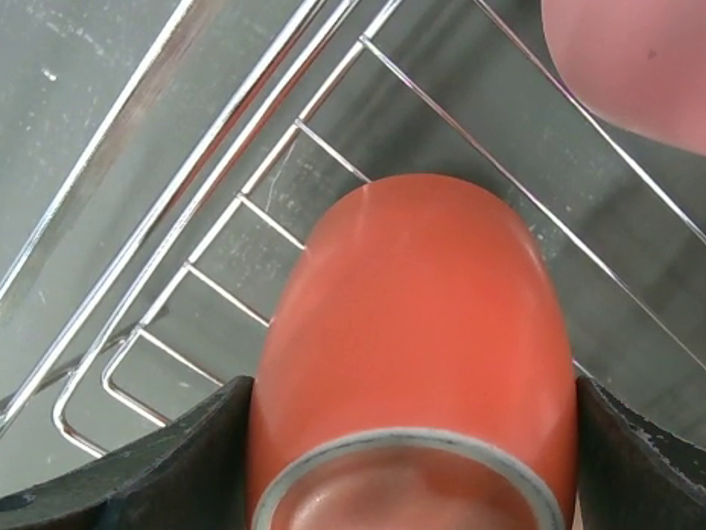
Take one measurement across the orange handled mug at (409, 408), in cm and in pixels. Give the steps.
True span ~ 6.4 cm
Endpoints: (251, 408), (575, 408)
Span in pixels = 575 - 251 = 324 px
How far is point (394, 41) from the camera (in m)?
0.190
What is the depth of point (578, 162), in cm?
20.8
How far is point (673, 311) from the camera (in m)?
0.234
